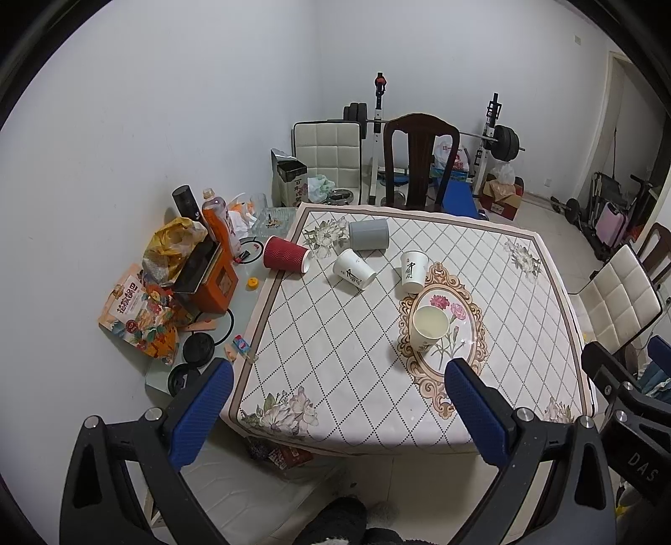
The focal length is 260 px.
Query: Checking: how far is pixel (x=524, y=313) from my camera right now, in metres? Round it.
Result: Depth: 0.55 metres.
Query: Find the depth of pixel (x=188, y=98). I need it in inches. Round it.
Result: That's 20 inches.
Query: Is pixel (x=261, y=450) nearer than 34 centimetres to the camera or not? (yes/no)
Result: no
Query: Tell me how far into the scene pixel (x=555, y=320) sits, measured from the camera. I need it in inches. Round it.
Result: Looks like 21 inches.
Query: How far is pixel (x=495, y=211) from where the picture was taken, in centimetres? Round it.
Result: Roughly 200 centimetres from the viewpoint.
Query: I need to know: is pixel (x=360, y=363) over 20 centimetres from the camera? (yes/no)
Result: yes
